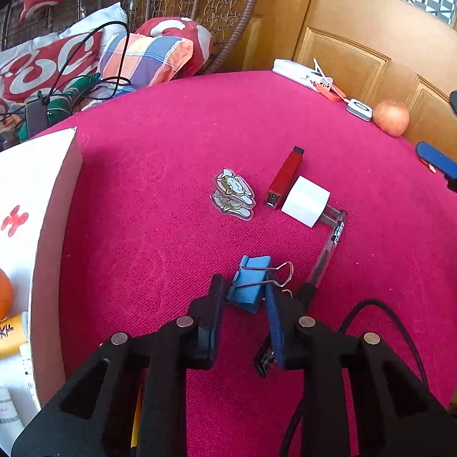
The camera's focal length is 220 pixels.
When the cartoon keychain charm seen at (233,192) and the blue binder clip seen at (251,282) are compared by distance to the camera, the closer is the blue binder clip.
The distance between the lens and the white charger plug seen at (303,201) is 15.2 cm.
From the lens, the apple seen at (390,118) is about 32.3 cm away.
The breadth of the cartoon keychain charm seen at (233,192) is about 3.1 cm.
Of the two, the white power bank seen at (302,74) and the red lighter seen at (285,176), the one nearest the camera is the red lighter.
